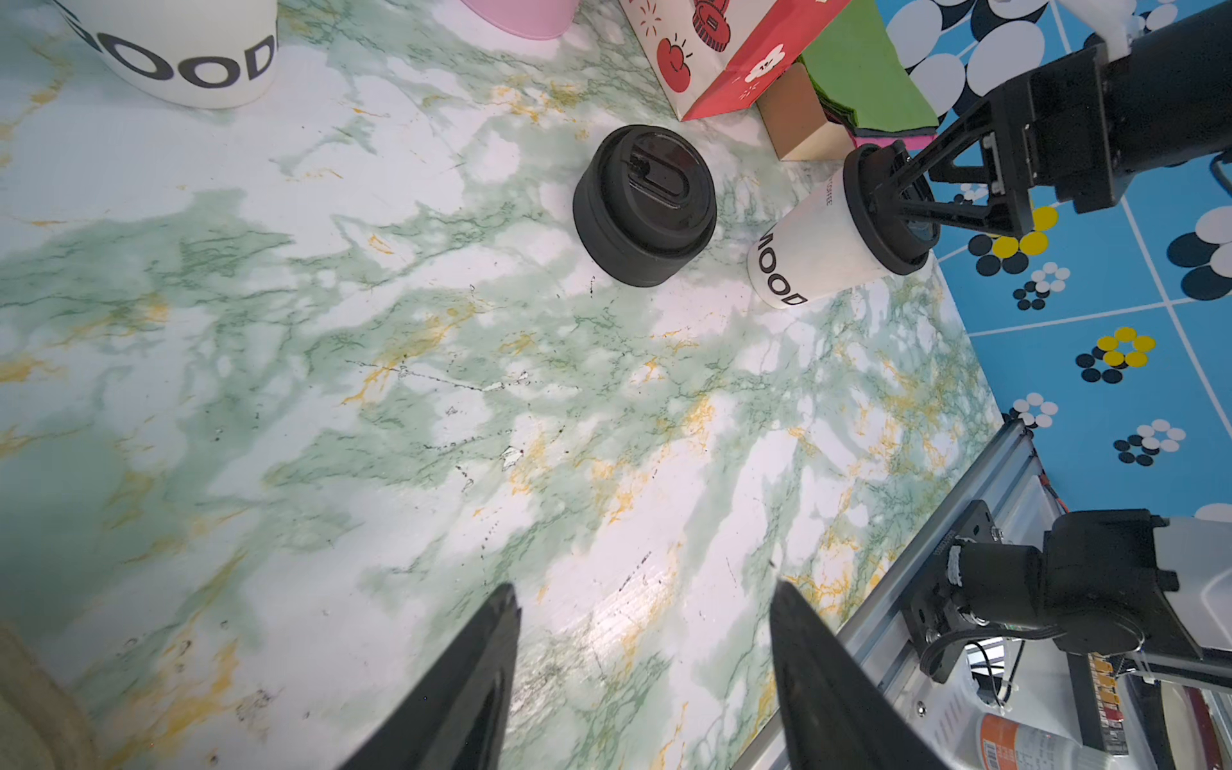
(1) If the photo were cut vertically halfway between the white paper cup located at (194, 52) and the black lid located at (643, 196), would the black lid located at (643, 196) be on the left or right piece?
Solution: Right.
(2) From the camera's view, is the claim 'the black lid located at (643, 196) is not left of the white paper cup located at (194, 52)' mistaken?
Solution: No.
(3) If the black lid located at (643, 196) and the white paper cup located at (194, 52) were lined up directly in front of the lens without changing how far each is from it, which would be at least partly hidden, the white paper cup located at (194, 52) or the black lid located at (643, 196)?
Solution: The black lid.
